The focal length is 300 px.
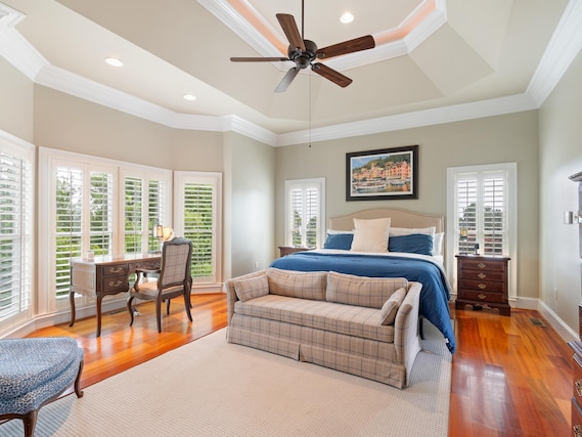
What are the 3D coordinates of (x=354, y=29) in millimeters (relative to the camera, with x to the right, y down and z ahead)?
(758, -2265, 3651)

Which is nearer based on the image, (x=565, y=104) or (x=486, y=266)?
(x=565, y=104)

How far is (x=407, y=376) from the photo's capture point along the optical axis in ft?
7.76

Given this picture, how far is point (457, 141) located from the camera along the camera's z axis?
4.88 m

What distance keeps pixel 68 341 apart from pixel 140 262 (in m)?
1.64

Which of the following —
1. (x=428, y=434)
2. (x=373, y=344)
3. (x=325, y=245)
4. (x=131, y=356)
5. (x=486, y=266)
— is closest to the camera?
(x=428, y=434)

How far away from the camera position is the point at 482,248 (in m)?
4.65

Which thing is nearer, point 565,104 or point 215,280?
point 565,104

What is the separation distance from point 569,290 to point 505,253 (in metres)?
1.33

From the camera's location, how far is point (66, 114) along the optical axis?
12.6 ft

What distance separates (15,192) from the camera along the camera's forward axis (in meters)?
3.21

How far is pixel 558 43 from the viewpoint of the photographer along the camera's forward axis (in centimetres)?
311

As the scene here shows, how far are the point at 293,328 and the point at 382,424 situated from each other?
1073 millimetres

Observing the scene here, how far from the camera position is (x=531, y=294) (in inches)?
174

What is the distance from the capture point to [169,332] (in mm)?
3525

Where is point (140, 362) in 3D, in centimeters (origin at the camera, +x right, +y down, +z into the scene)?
(-138, 132, 279)

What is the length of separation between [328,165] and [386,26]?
2.65 m

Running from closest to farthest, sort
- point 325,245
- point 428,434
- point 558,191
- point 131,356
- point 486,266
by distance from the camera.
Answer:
point 428,434 → point 131,356 → point 558,191 → point 486,266 → point 325,245

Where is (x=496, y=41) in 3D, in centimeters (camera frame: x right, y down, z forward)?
(220, -189, 327)

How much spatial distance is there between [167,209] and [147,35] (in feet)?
8.89

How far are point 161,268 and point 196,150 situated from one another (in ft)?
8.26

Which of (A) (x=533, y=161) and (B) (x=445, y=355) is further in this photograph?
(A) (x=533, y=161)

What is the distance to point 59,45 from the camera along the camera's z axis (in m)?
3.11
